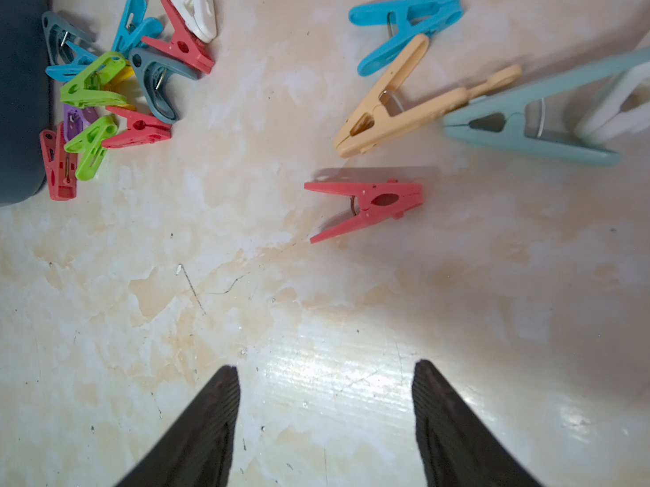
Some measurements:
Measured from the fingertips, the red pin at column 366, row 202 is 7.5 centimetres away.
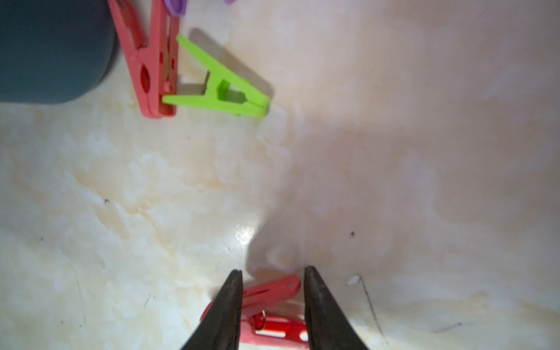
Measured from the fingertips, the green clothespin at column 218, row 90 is 8.9 centimetres away.
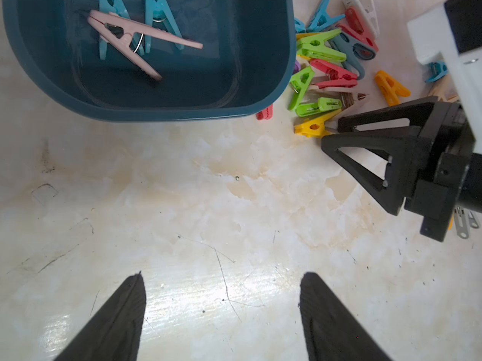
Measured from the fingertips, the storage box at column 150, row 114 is 8.7 centimetres away.
